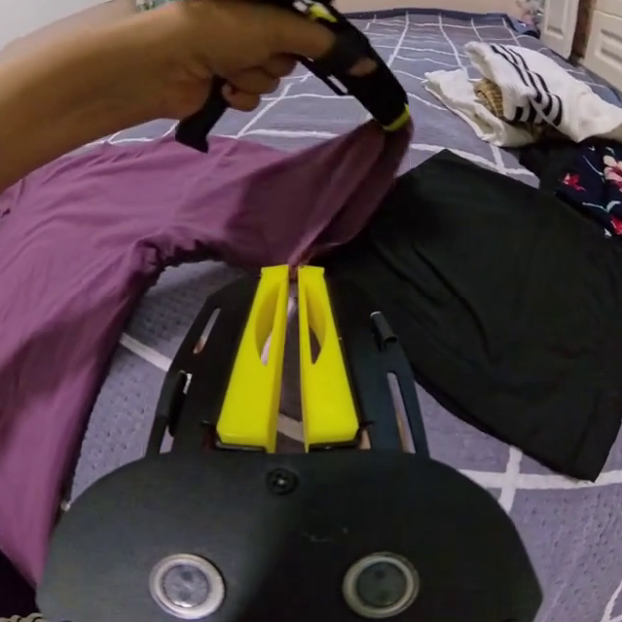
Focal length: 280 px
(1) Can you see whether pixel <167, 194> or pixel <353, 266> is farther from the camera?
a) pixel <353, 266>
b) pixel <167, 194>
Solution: b)
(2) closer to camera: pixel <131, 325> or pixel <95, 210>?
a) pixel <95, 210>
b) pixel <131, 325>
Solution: b)
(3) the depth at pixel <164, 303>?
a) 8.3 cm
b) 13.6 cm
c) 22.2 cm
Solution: c)
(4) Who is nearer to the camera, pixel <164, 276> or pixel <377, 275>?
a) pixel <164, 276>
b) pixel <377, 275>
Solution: b)
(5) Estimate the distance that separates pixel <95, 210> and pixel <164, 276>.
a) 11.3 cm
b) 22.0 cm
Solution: b)
